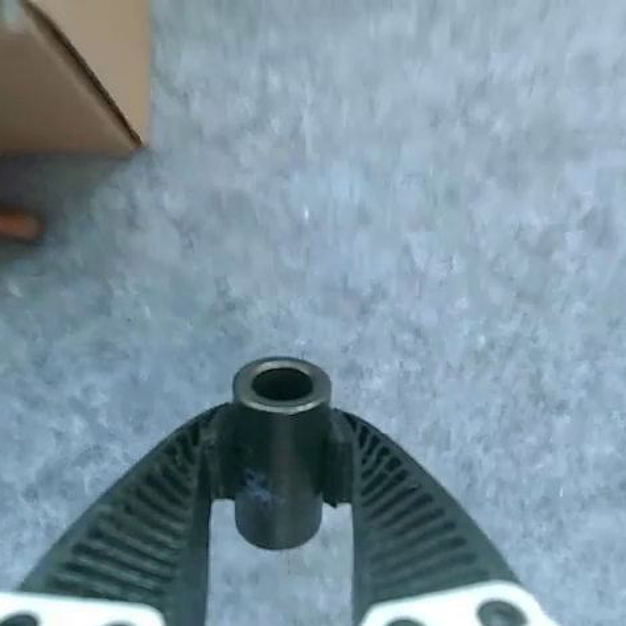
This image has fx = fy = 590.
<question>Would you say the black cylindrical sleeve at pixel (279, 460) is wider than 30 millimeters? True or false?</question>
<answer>False.</answer>
